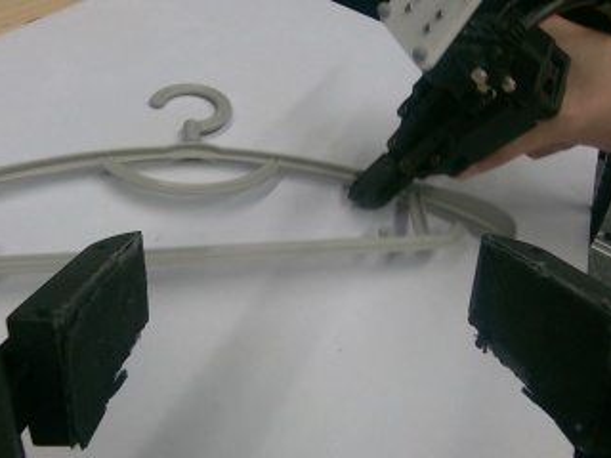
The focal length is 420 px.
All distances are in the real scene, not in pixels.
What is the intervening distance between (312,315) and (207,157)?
0.138 meters

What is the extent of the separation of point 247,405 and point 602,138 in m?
0.244

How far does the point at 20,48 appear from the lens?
334 mm

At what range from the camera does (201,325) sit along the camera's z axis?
0.734 feet

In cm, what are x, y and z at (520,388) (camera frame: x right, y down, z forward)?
(12.2, 9.1, 24.5)

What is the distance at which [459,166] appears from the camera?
0.253 m

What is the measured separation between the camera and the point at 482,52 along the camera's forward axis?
0.690ft

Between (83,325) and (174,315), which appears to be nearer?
(83,325)

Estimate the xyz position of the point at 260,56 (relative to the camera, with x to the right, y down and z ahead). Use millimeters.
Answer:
(-44, -168, 401)

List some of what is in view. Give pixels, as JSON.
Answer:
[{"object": "hanger", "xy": [251, 254]}]

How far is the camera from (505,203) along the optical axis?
34.2cm

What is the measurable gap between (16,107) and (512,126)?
0.334m

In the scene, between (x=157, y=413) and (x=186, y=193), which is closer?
(x=157, y=413)

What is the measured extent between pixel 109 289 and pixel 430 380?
0.205 meters

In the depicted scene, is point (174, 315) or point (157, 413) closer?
point (157, 413)

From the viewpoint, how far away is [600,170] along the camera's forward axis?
39.4 cm

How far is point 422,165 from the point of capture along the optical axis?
0.860 feet

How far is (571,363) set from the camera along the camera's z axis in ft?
0.243
